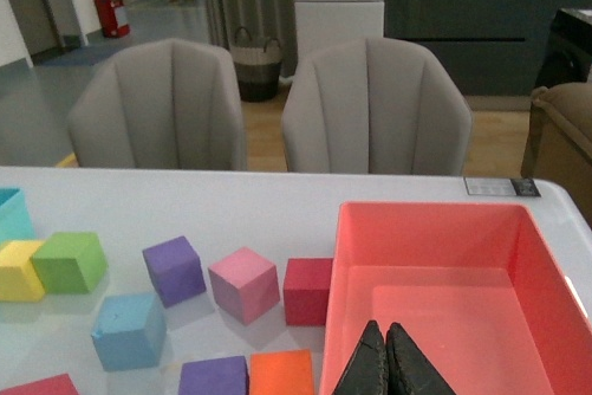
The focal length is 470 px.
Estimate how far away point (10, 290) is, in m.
0.61
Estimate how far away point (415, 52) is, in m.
1.09
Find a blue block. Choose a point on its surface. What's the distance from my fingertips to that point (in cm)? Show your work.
Where the fingertips would meet: pixel (382, 338), depth ≈ 10.0 cm
Blue block: pixel (128, 334), depth ≈ 49.4 cm
Forward = object depth − fingertip depth = 49.4 − 10.0 = 39.4 cm
Right of the fingertips ≈ -23.7 cm
Down from the fingertips ≈ 8.5 cm
Straight-line distance = √(forward² + right² + down²) = √(39.4² + (-23.7)² + 8.5²) = 46.8 cm
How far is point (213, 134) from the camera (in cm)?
116.0
